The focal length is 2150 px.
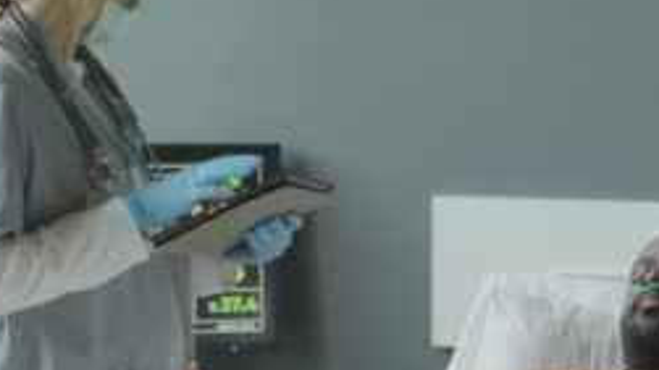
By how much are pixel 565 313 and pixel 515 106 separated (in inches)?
25.4

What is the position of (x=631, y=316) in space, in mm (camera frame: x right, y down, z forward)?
(427, 186, 3022)

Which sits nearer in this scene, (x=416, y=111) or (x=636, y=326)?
(x=636, y=326)

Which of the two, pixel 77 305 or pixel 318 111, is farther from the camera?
pixel 318 111

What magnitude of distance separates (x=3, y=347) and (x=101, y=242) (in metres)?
0.20

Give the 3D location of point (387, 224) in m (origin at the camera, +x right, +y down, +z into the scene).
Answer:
(0.10, 0.07, 3.85)

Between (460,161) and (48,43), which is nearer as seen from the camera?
(48,43)

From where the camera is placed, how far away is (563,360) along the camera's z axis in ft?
10.3

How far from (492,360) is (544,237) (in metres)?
0.58

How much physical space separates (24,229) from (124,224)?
0.15m

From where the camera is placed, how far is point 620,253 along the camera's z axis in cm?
363

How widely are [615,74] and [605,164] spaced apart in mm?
154

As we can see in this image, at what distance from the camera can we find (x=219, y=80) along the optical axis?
3965 mm

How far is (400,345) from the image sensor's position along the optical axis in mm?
3857

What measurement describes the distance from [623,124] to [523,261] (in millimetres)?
293

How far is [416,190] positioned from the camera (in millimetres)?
3820

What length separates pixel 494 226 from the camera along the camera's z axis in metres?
3.73

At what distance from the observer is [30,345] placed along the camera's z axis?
2670 mm

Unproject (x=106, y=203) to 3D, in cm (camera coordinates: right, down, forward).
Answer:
(-27, 2, 261)

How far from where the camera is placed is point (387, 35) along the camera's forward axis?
3828mm

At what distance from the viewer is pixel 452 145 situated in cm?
379
